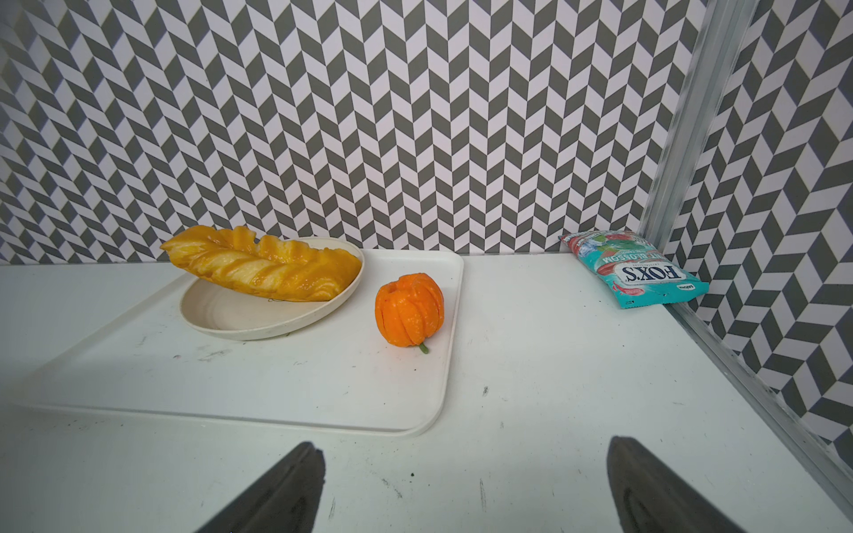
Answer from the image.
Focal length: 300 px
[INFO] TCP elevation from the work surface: 12.8 centimeters.
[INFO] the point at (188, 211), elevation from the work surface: 5.0 centimeters.
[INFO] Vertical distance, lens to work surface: 22.2 centimeters.
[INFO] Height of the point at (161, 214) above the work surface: 4.5 centimeters.
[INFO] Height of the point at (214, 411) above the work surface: 0.0 centimeters.
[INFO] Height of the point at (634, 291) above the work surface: 1.6 centimeters.
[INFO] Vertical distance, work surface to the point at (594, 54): 23.0 centimeters.
